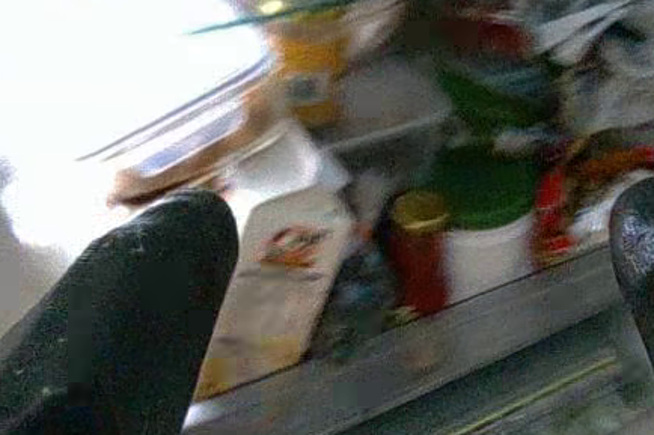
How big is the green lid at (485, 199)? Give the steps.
Real size ≈ 6.2 cm
Edges: (485, 148), (485, 229)
Size in pixels = 229 - 148 = 81 px
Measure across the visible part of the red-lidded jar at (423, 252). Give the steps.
Real size ≈ 3.7 cm
Edges: (392, 252), (442, 252)
Size in pixels = 442 - 392 = 50 px
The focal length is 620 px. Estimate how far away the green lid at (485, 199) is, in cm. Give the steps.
Depth = focal length × real size / size in pixels = 620 × 6.2 / 81 = 47.5 cm
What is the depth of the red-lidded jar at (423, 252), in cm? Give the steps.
Depth = focal length × real size / size in pixels = 620 × 3.7 / 50 = 45.9 cm
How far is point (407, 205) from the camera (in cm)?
43.9
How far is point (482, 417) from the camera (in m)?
0.518
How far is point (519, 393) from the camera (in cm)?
53.4
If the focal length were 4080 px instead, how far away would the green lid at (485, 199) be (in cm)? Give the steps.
Depth = focal length × real size / size in pixels = 4080 × 6.2 / 81 = 312.3 cm
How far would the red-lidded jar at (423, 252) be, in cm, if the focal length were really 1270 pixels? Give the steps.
Depth = focal length × real size / size in pixels = 1270 × 3.7 / 50 = 94.0 cm
